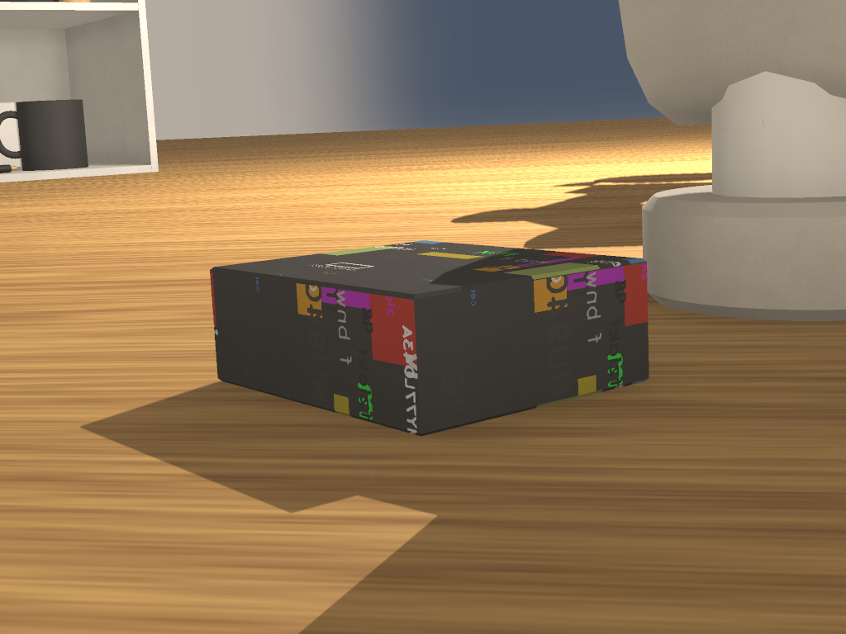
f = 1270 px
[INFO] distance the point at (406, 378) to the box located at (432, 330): 12 millimetres
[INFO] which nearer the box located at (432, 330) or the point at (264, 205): The box located at (432, 330)
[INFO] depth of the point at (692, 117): 427 millimetres
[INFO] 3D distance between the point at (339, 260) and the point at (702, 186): 181 millimetres
